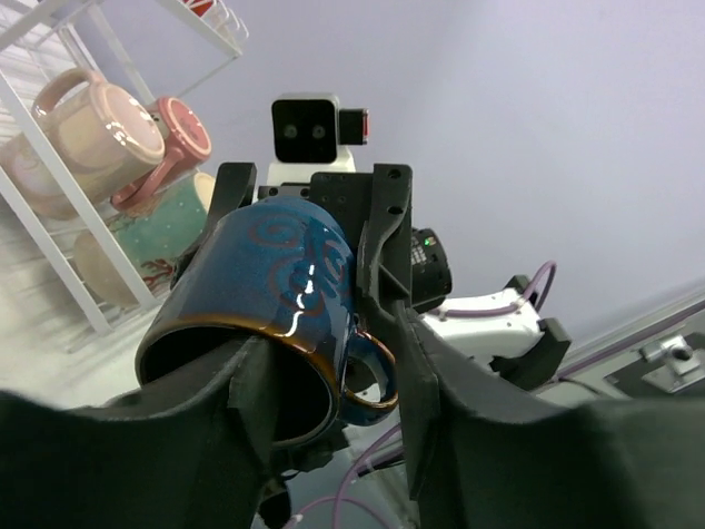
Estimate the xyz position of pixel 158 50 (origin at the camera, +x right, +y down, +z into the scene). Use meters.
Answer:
(-0.328, -0.361, 0.736)

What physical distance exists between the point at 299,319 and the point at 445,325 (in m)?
0.309

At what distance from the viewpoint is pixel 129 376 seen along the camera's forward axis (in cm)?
46.6

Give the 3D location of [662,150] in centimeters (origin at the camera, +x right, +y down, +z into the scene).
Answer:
(53.2, -19.5, 72.8)

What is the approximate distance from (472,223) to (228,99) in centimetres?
47.8

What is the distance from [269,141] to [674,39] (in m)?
0.686

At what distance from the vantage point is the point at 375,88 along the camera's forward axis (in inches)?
28.91

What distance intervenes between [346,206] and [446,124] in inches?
22.48

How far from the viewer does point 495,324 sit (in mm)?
436

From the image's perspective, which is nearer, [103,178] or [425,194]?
[103,178]

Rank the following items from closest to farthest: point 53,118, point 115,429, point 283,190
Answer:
point 115,429
point 283,190
point 53,118

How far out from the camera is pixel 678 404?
37 mm

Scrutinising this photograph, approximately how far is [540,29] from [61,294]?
77.4 centimetres

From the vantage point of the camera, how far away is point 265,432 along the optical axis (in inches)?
4.44

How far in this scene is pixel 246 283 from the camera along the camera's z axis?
129mm

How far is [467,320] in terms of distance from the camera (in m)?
0.431

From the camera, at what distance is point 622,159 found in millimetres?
736

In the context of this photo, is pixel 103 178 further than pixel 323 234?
Yes

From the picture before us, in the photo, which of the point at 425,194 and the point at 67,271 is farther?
the point at 425,194

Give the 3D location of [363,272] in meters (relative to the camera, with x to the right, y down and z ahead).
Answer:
(0.004, 0.003, 0.178)

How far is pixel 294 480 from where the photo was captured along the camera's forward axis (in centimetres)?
65.3

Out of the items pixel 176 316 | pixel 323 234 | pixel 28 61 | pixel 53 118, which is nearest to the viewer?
pixel 176 316

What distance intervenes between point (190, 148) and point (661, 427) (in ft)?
1.744
